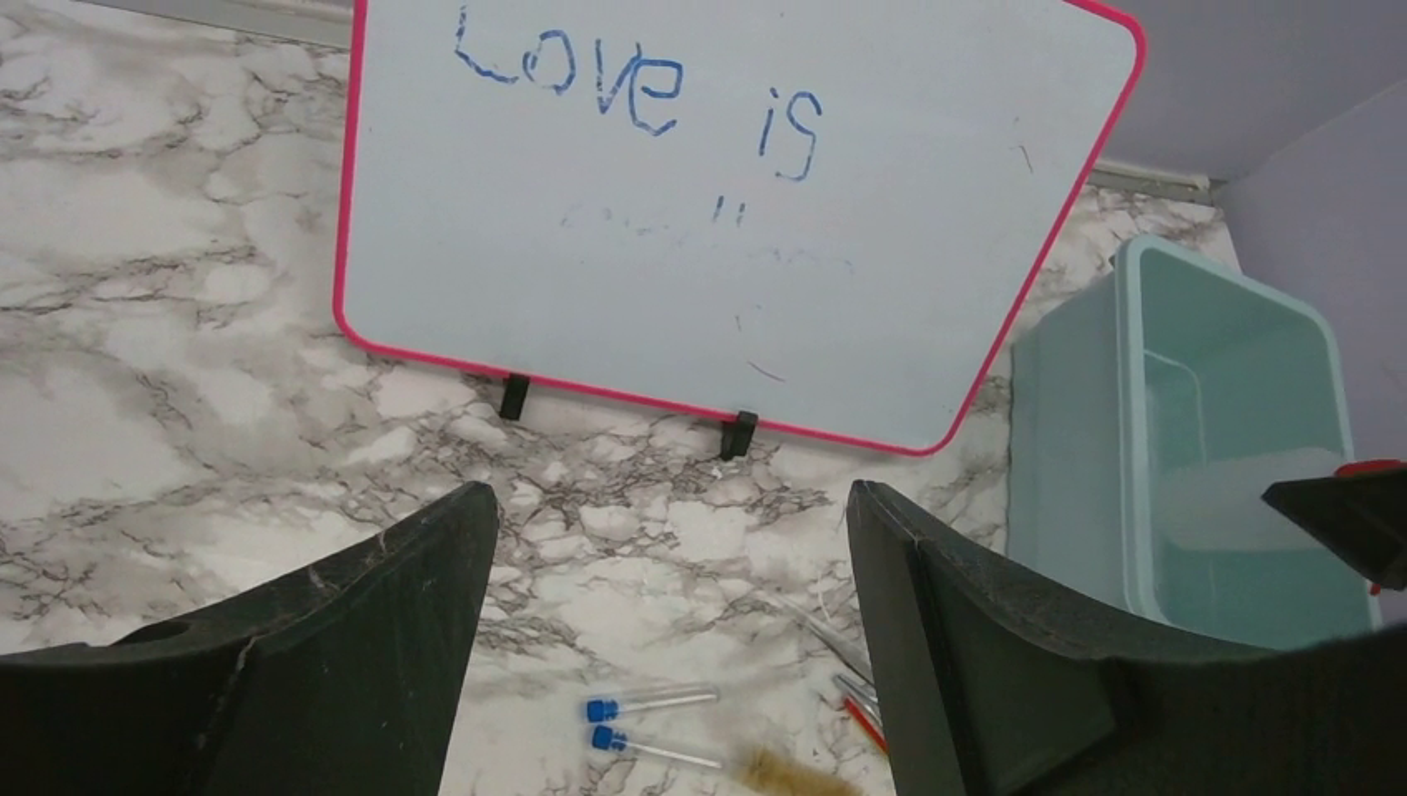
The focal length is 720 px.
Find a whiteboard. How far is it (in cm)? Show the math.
Position in the image: (705, 208)
Endpoints: (344, 181), (1055, 231)
Span in pixels = √((1055 - 344)² + (231 - 181)²) = 713 px
Physical span ≈ 42.3 cm
Depth = focal length · physical span / span in pixels = 720 · 42.3 / 713 = 42.7 cm
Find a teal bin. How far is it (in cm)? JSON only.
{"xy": [1175, 372], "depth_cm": 64.6}
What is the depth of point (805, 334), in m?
0.466
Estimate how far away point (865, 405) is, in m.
0.500
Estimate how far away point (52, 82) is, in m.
0.432
